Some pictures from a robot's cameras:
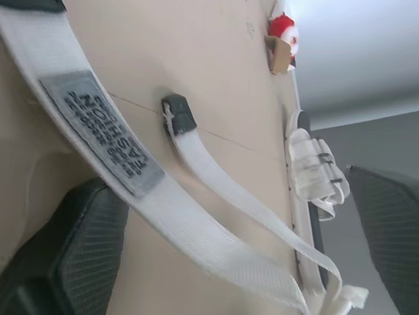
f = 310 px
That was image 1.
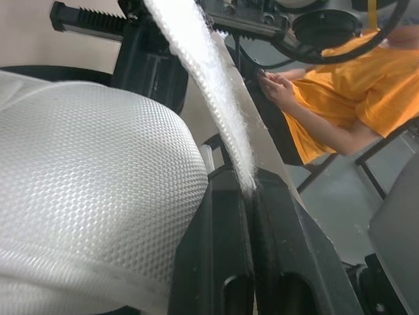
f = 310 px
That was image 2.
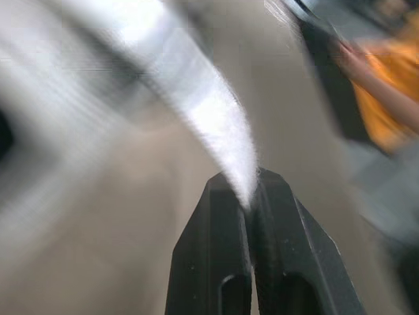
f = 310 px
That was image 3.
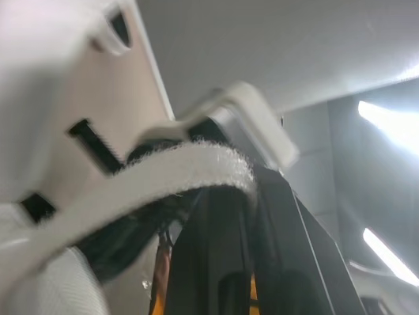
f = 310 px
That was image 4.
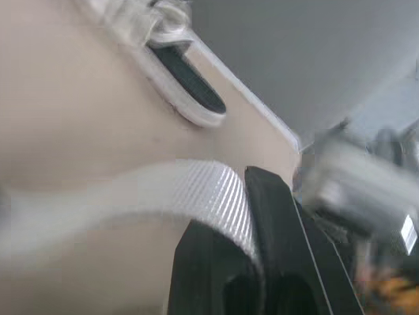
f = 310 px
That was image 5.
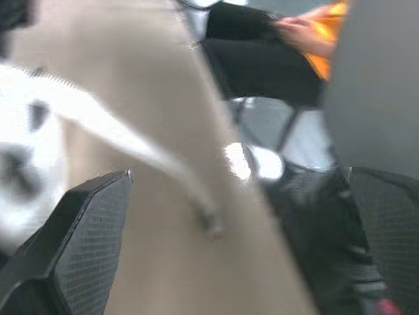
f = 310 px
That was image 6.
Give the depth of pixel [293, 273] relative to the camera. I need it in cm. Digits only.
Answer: 15.7
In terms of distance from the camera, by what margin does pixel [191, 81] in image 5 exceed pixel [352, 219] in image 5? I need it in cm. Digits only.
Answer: 25.8
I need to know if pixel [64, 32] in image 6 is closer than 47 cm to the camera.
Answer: Yes.
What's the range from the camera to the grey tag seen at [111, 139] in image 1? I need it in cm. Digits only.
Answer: 8.0
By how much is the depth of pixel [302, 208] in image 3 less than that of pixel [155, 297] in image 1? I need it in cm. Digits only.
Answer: 2.7
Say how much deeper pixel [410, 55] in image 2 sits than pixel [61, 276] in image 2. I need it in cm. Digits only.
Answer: 81.2
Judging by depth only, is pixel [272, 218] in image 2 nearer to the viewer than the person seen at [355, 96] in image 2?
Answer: Yes.
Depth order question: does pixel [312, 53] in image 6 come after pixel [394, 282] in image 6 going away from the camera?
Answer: Yes.
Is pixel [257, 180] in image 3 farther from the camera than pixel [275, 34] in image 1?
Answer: No.
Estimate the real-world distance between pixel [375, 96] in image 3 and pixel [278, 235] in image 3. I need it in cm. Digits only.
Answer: 93.4
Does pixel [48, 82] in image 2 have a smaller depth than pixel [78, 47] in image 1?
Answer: No.
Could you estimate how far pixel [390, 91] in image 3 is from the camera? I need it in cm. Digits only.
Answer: 84.8
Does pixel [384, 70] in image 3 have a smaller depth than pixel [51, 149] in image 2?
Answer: No.
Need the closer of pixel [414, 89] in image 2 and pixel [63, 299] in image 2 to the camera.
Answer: pixel [63, 299] in image 2
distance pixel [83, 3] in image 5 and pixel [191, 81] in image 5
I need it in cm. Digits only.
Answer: 15.1
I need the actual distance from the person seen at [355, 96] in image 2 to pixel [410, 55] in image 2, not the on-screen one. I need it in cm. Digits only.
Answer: 18.4
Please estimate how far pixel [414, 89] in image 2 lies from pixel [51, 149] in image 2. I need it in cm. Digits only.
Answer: 100.0
